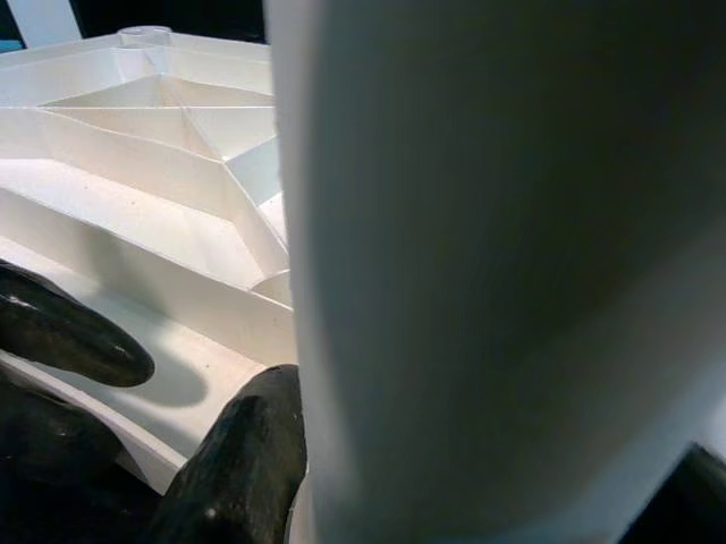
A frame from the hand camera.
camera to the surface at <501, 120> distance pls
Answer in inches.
Approx. 2.4 inches
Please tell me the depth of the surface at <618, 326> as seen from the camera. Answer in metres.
Approx. 0.074 metres
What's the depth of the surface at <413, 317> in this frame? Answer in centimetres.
Approx. 7.3 centimetres
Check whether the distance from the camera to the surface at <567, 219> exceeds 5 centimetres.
Yes
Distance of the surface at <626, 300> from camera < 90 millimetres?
Yes
